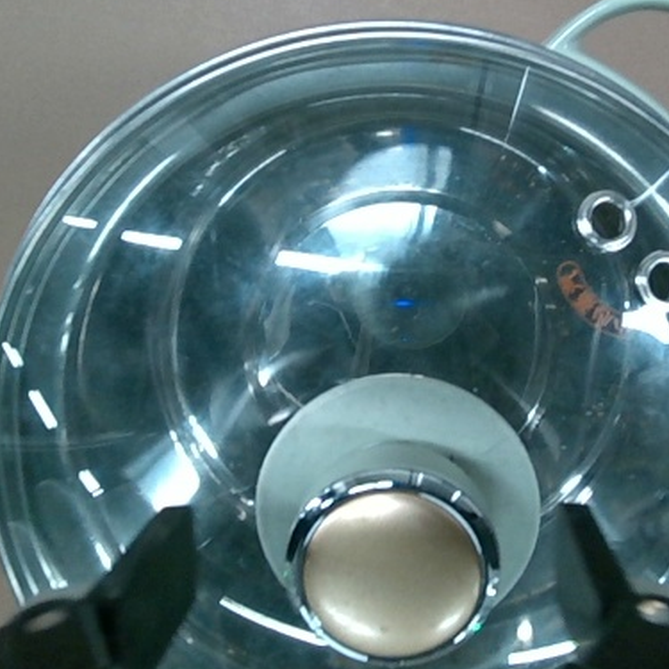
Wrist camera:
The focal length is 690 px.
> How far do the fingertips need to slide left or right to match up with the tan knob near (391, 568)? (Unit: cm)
0.5cm right.
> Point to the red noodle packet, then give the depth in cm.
I can't tell, because I don't see any red noodle packet.
